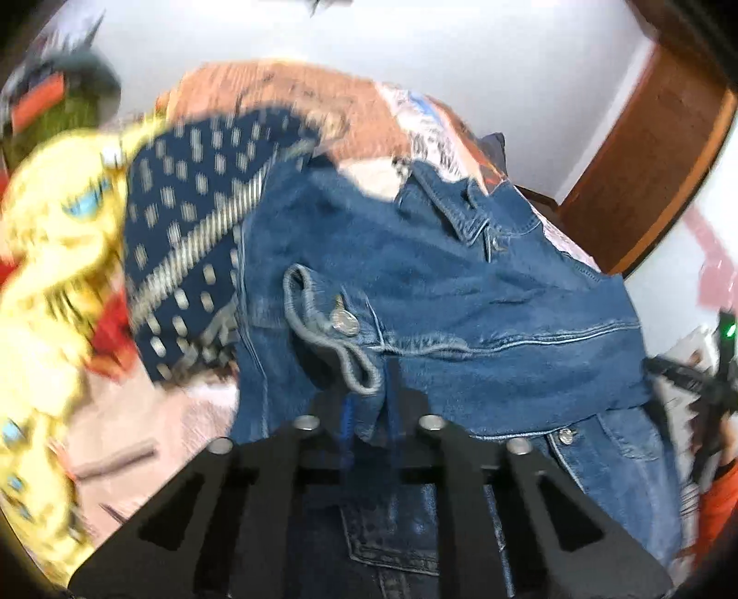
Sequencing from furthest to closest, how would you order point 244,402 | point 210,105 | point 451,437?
point 210,105 → point 244,402 → point 451,437

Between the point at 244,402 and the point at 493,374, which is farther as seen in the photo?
the point at 493,374

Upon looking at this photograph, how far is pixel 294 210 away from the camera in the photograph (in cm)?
15.9

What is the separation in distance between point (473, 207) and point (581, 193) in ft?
6.812

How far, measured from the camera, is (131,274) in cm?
14.5

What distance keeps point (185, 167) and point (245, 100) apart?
273 mm

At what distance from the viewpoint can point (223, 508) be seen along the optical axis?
1.77 inches

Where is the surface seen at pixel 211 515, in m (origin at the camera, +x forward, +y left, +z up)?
(0.039, 0.033, -0.046)

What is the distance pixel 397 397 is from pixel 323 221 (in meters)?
0.131

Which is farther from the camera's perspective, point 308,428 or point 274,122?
point 274,122

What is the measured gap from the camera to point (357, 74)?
1.017 m

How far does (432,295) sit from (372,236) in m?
0.062

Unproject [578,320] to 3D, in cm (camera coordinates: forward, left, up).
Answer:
(23.2, -21.4, -2.4)

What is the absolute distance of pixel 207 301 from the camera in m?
0.164

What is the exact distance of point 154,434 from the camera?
0.136 meters

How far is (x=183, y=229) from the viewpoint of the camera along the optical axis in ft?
0.534

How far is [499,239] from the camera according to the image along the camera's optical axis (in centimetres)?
28.4
